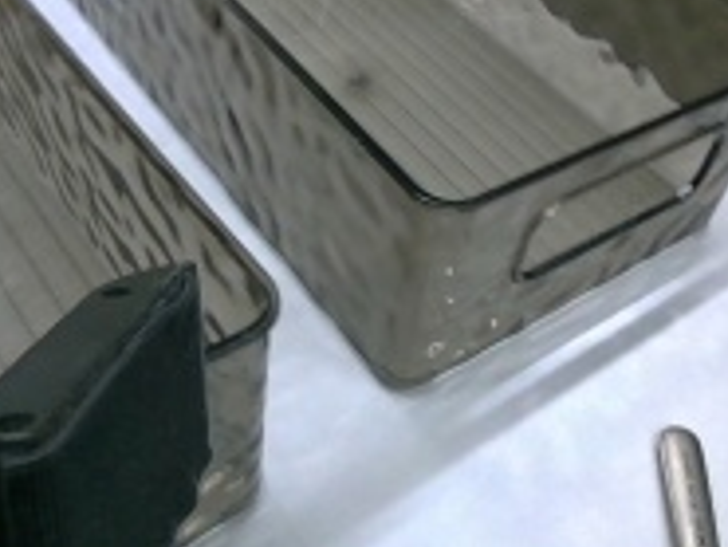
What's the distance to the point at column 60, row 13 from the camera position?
About 35.5 cm.
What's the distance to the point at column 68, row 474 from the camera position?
About 6.8 cm.
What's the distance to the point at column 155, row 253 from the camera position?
About 21.8 cm.
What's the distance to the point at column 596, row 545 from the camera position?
About 22.3 cm.
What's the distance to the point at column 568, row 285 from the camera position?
About 26.2 cm.
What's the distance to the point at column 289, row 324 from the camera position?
About 26.2 cm.
